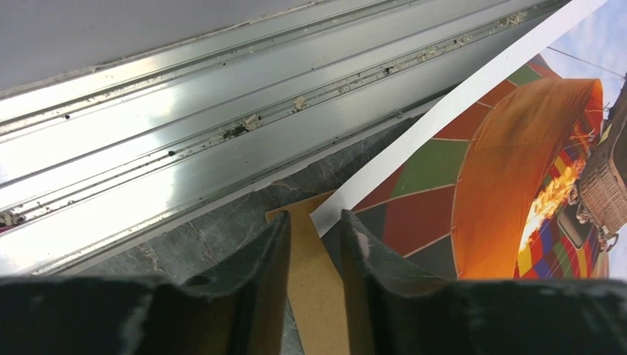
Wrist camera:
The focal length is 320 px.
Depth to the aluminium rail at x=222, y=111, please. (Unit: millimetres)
~164 mm
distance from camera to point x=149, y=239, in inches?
~5.6 in
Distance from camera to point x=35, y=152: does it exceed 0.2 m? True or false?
false
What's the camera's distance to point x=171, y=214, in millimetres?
~151 mm
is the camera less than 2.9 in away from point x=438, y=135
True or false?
false
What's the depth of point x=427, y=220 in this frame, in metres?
~0.178 m
